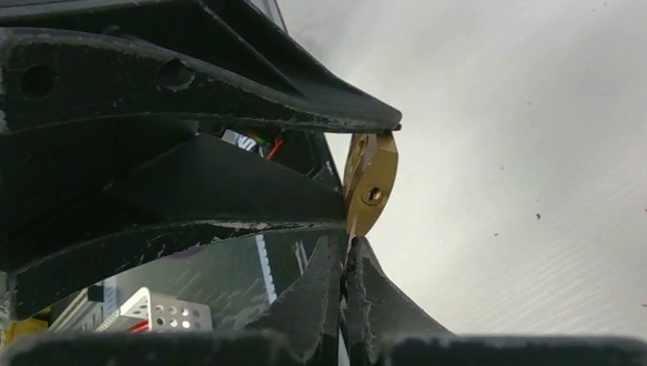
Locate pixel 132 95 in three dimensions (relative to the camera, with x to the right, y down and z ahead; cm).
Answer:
(-4.8, -2.2, 12.5)

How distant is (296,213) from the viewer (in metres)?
0.179

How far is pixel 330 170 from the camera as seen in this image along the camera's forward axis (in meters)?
0.498

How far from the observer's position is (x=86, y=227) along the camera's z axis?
147 mm

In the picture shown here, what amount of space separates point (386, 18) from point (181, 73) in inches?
16.35

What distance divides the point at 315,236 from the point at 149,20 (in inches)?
13.90

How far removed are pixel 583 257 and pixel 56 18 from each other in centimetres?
30.9

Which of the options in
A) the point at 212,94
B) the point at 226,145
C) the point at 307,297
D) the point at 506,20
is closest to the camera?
the point at 307,297

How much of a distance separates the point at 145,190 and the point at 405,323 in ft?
0.389

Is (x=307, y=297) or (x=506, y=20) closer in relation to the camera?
(x=307, y=297)

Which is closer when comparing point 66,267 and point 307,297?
point 307,297

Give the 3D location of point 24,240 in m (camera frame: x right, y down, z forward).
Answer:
(-0.083, 0.016, 0.138)

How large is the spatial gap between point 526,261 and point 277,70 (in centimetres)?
24.7

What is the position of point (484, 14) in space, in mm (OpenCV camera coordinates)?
(142, -147, 414)

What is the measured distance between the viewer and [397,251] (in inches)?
16.13

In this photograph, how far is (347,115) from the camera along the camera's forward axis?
6.29 inches

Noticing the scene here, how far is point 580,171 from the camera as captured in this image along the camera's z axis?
31.7 centimetres

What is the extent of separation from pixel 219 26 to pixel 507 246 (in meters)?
0.264

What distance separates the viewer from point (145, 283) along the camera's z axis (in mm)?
711

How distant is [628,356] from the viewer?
32mm

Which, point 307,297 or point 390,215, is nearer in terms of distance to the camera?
point 307,297

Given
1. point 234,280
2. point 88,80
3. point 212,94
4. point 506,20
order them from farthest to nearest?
point 234,280 → point 506,20 → point 212,94 → point 88,80

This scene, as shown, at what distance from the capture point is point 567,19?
14.03 inches
